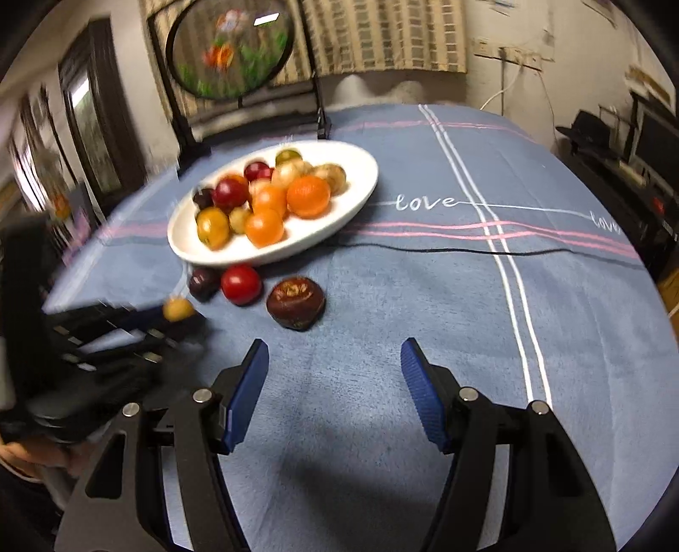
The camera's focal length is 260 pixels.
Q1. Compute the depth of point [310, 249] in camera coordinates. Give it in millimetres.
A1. about 236 millimetres

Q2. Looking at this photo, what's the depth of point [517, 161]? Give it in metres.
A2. about 0.290 metres

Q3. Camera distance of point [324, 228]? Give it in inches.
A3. about 8.1 inches

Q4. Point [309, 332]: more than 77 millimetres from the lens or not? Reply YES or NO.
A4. YES

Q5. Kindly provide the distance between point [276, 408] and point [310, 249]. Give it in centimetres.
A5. about 14.1 centimetres

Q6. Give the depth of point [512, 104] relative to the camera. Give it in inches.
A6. about 29.6 inches

